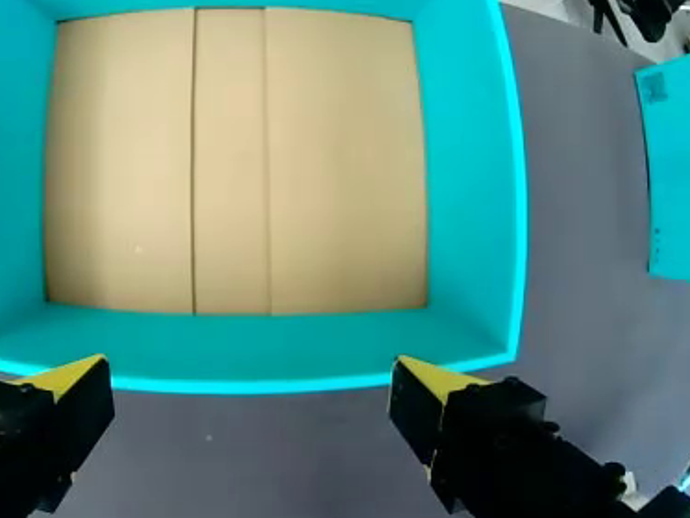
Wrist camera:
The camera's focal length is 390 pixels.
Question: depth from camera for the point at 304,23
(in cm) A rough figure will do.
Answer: That's 31 centimeters.

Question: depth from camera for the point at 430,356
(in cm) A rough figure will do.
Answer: That's 24 centimeters.

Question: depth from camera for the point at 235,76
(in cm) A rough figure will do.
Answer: That's 30 centimeters.

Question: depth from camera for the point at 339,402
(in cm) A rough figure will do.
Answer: That's 37 centimeters.

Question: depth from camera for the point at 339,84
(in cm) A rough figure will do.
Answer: That's 33 centimeters.

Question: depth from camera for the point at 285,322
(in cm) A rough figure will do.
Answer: That's 31 centimeters.

